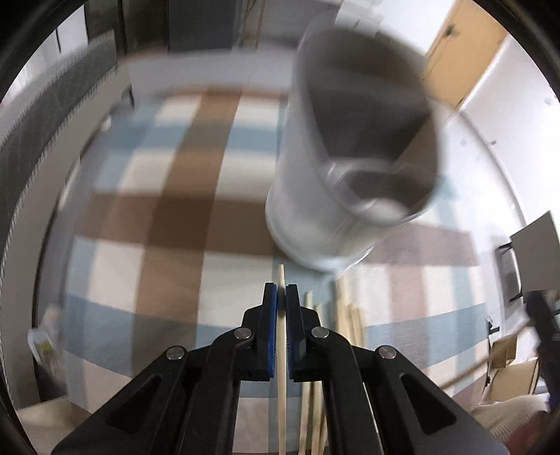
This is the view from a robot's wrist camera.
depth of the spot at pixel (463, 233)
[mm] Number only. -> 277
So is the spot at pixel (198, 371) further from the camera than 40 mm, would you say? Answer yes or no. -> Yes.
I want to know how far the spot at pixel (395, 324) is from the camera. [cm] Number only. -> 19.2
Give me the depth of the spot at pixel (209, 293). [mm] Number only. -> 180
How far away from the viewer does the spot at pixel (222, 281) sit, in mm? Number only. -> 186
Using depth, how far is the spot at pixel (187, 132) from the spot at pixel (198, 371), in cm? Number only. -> 28.8
